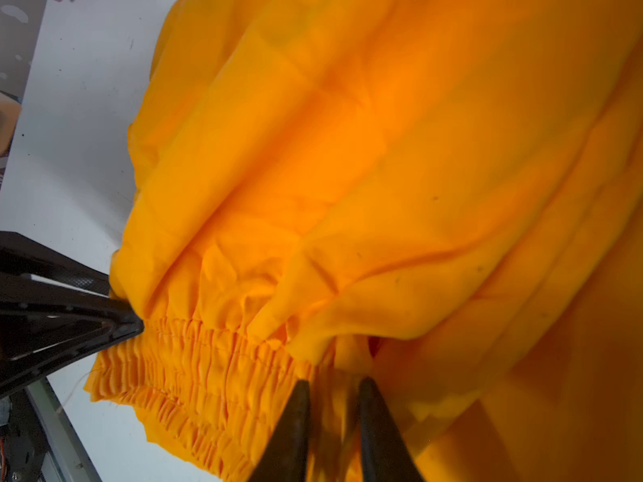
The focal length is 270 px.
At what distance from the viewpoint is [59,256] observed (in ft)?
0.509

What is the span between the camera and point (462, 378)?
9.7 centimetres

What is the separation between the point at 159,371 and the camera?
156 millimetres

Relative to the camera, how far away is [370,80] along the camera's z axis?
0.104m

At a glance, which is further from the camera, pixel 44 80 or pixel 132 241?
pixel 44 80

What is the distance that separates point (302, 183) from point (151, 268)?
0.092 metres

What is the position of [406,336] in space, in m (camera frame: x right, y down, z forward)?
(0.032, 0.034, 0.101)

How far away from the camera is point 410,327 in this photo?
100 millimetres

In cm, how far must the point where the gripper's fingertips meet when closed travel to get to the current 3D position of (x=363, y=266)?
4.4

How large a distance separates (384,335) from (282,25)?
117 millimetres

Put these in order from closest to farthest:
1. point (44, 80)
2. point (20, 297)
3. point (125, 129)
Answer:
point (20, 297) < point (125, 129) < point (44, 80)

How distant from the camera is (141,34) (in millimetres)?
270

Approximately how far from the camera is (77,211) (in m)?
0.307

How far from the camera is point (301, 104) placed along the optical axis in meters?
0.109

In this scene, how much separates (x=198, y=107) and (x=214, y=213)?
0.045 metres

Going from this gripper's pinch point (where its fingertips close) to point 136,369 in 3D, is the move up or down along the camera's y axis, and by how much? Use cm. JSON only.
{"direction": "down", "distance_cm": 2.1}

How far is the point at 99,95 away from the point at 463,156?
378 millimetres

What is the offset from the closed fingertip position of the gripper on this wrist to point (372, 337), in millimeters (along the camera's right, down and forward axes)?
(17, -13, 13)

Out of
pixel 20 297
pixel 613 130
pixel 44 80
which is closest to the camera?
pixel 613 130

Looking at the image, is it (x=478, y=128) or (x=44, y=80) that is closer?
(x=478, y=128)

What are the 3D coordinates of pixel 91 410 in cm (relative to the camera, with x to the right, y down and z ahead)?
(-21.0, 14.5, 26.2)

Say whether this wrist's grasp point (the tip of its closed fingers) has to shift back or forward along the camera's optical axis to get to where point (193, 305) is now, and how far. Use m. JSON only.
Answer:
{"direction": "forward", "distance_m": 0.052}

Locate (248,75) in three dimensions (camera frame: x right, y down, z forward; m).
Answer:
(-0.028, -0.061, 0.107)

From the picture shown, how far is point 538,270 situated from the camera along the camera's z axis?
0.090m

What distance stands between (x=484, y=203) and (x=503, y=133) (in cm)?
2.2

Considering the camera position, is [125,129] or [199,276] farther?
[125,129]

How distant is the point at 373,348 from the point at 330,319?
2.1 cm
